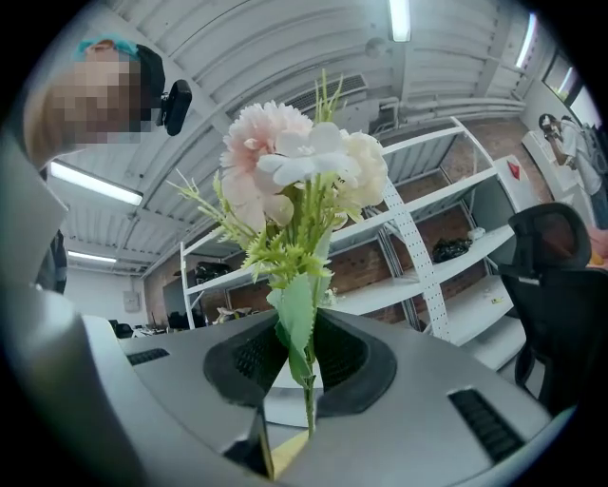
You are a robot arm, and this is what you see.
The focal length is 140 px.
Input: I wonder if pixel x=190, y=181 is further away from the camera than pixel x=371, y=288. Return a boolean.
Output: true
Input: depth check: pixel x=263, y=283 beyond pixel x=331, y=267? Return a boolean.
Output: true
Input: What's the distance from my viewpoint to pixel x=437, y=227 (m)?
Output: about 1.1 metres
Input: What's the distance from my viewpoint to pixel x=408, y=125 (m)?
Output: about 1.2 metres
